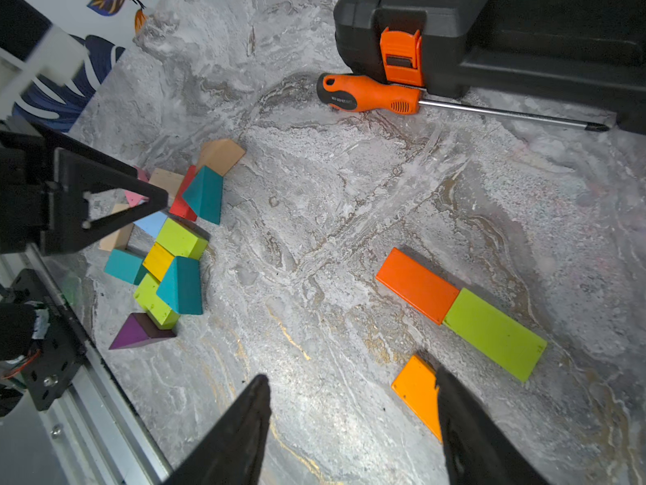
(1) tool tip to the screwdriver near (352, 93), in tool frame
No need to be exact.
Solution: 0 inches to the left, 3 inches up and 9 inches forward, gripper frame.
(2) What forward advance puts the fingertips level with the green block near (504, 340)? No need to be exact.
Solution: Roughly 3 inches ahead of the tips.
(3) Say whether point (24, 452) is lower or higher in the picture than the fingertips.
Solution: Point (24, 452) is lower in the picture.
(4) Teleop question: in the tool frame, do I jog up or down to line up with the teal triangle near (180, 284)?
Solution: In the gripper's frame, the vertical direction toward the teal triangle near (180, 284) is down.
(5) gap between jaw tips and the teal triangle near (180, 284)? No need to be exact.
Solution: That's about 10 inches.
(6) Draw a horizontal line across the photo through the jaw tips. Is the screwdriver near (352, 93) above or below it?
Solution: In the photo, the screwdriver near (352, 93) is above the jaw tips.
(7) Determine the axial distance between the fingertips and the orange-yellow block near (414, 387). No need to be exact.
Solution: 3 inches along the approach axis.
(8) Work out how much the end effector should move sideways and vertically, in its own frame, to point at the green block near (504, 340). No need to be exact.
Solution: Aligning the claw with the green block near (504, 340) in gripper coordinates takes 4 inches to the right and 2 inches down.
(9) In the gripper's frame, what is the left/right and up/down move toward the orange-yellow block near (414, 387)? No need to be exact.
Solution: Aligning the claw with the orange-yellow block near (414, 387) in gripper coordinates takes 2 inches to the right and 4 inches down.
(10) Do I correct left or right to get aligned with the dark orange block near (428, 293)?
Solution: Right, no doubt.
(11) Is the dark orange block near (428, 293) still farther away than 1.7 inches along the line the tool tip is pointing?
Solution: Yes
